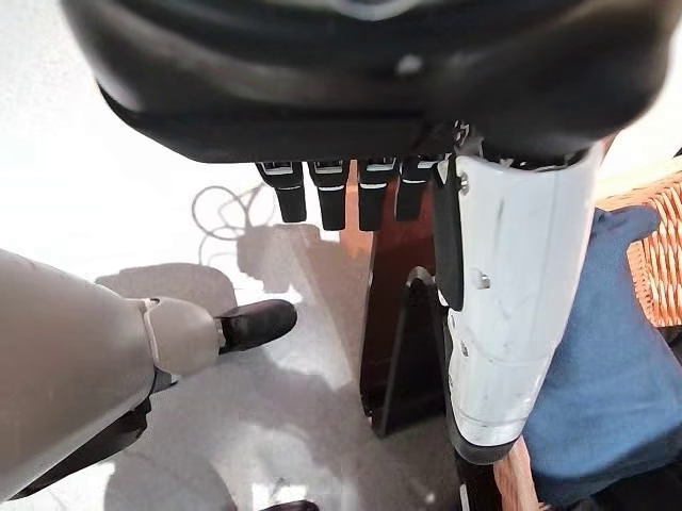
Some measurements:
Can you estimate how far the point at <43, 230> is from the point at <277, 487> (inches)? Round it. 18 in
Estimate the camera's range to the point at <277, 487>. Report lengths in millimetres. 471 mm
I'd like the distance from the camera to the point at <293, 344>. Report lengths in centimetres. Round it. 50 cm
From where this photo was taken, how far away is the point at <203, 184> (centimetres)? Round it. 50 cm
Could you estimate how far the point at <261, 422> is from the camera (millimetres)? 478 mm
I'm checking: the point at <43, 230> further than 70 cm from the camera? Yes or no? no
